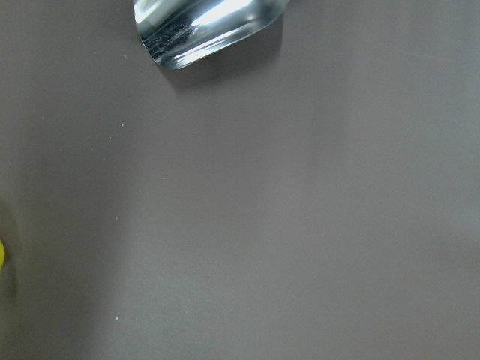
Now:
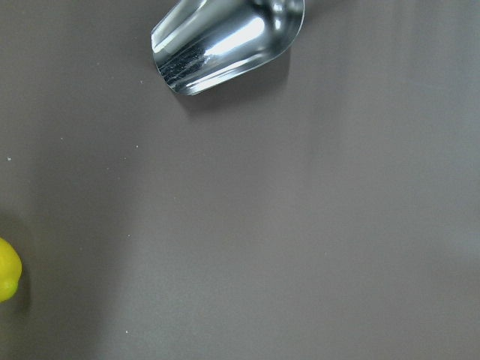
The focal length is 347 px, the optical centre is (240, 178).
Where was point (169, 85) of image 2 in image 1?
[154, 59]
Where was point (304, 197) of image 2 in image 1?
[300, 176]
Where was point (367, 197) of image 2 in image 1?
[365, 175]
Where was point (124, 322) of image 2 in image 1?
[115, 309]
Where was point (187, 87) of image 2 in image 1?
[174, 60]
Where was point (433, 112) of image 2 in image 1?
[434, 84]
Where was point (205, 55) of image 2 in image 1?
[193, 26]
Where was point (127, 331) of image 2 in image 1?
[117, 318]
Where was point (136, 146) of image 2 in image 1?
[122, 125]
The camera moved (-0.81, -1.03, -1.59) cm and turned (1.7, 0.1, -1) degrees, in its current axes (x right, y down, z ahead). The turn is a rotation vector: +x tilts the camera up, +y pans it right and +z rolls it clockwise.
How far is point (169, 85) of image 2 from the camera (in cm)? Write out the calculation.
Same point in image 1: (154, 59)
Lens distortion: small
Corrected for the turn = (154, 59) rotated by (-1.7, -0.1, 1) degrees = (156, 69)
Parallax in y = 69 - 85 = -16 px
Pixels from centre = 69 - 178 = -109 px
Depth = (focal length · move down - pixels from centre · move ahead) / parallax = (347 · (-1.03) - (-109) · (-1.59)) / (-16) = (-357.41 - 173.31) / (-16) = -530.72 / (-16) = 33.2 cm
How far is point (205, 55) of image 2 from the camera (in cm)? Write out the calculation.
Same point in image 1: (193, 26)
Lens distortion: small
Corrected for the turn = (193, 26) rotated by (-1.7, -0.1, 1) degrees = (196, 37)
Parallax in y = 37 - 55 = -18 px
Pixels from centre = 37 - 178 = -141 px
Depth = (focal length · move down - pixels from centre · move ahead) / parallax = (347 · (-1.03) - (-141) · (-1.59)) / (-18) = (-357.41 - 224.19) / (-18) = -581.6 / (-18) = 32.3 cm
